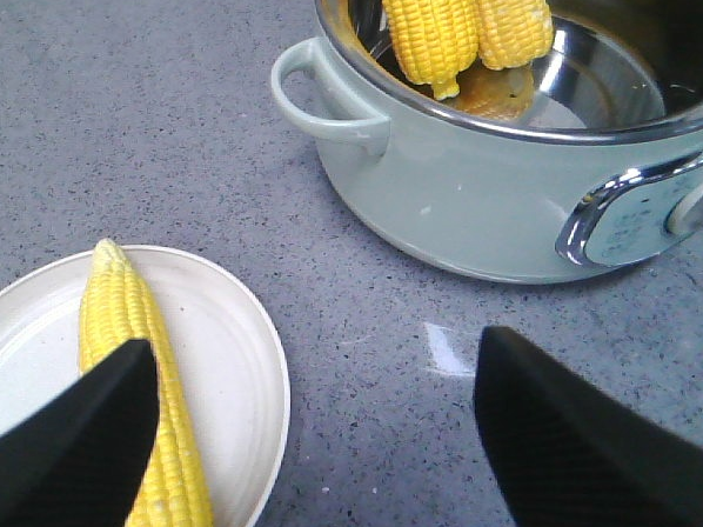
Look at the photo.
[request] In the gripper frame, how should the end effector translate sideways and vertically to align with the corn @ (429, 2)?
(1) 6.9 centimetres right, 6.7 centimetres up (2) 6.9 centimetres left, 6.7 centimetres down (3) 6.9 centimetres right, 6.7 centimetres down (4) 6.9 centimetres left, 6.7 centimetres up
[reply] 1
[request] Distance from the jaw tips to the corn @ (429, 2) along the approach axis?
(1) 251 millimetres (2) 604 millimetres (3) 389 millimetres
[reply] 1
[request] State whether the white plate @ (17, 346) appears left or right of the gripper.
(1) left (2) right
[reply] 1
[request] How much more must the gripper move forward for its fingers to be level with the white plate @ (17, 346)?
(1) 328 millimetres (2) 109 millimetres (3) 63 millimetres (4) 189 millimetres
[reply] 4
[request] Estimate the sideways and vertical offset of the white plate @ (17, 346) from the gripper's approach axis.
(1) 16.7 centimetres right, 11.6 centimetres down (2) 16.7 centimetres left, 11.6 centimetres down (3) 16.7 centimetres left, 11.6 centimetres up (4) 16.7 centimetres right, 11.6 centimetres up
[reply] 2
